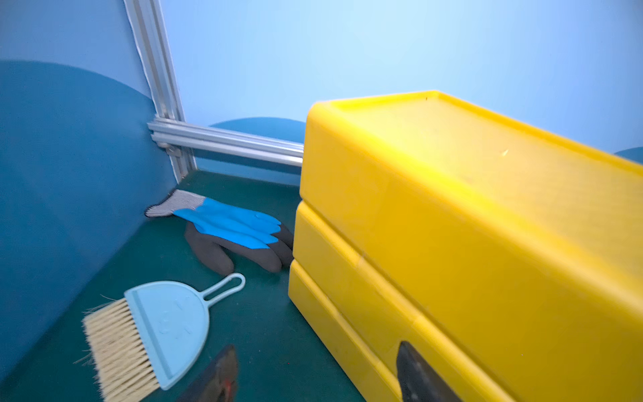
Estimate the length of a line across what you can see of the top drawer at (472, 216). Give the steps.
Real span ≈ 18.4 cm
Edges: (472, 105), (472, 356)
Apparent span = 356 − 105 = 251 px
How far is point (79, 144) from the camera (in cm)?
28.5
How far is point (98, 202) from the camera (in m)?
0.314
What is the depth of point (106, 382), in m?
0.203
